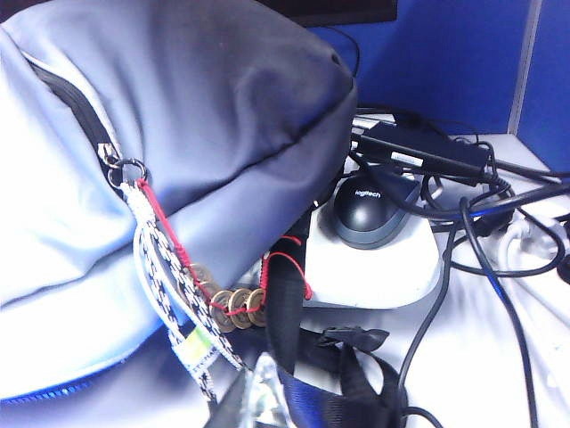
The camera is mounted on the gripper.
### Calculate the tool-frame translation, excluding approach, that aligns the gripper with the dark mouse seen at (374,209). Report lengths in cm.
right by 7.1 centimetres / down by 8.4 centimetres

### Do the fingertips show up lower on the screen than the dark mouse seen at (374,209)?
yes

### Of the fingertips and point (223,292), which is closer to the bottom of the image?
the fingertips

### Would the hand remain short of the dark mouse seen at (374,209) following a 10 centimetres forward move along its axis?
yes

